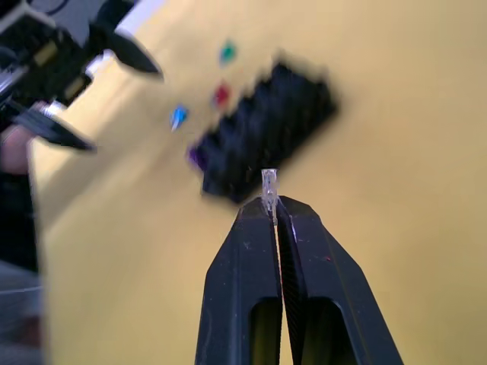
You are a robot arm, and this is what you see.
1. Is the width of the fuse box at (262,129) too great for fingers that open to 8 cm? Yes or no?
no
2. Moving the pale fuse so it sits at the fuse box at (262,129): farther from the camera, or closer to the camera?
farther
